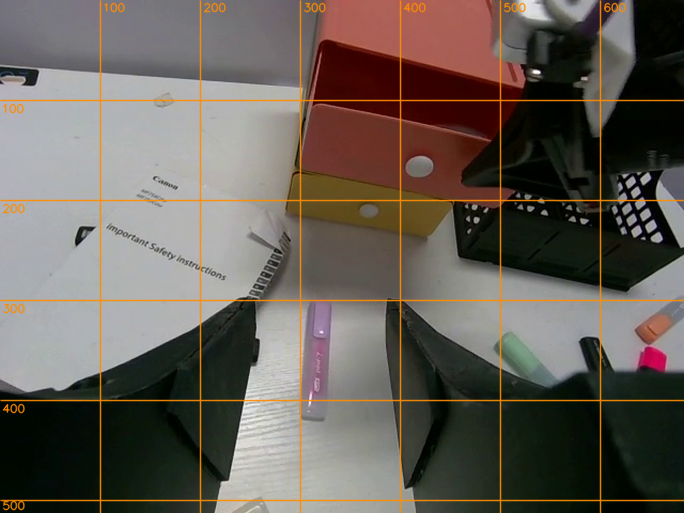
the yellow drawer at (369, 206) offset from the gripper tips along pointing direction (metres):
0.271
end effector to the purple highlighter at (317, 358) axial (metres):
0.101
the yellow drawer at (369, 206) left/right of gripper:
right
